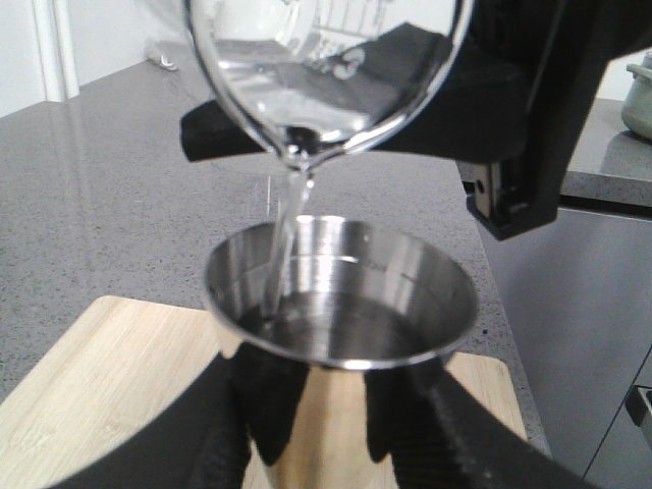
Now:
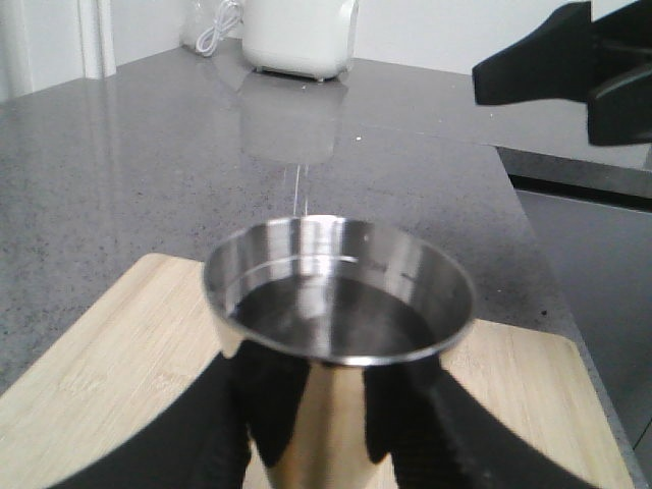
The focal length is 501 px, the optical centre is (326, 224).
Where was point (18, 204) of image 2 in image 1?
out of view
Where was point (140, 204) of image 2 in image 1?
[98, 239]
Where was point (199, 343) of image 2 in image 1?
[146, 389]
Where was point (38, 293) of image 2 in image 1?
out of view
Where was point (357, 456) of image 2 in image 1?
moved
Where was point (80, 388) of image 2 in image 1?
[31, 443]
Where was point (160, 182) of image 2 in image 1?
[119, 214]
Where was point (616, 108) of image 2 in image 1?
moved
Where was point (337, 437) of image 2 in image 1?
moved
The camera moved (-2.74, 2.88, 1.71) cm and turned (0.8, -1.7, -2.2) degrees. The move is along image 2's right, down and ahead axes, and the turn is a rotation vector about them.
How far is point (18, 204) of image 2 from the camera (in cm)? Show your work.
In image 1: out of view, so can't triangulate
Estimated depth ≈ 39.6 cm
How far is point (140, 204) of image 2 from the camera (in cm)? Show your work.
In image 1: (98, 239)
Lens distortion: small
Without the rotation = (98, 239) rotated by (-0.8, 1.7, 2.2) degrees = (115, 237)
Parallax in y = 237 − 204 = 33 px
Pixels from centre = 237 − 224 = 13 px
Depth = (focal length × move down − pixels from centre × move ahead) ÷ parallax = (501 × 2.88 − 13 × 1.71) ÷ 33 = (1442.88 − 22.23) ÷ 33 = 1420.65 ÷ 33 = 43.1 cm
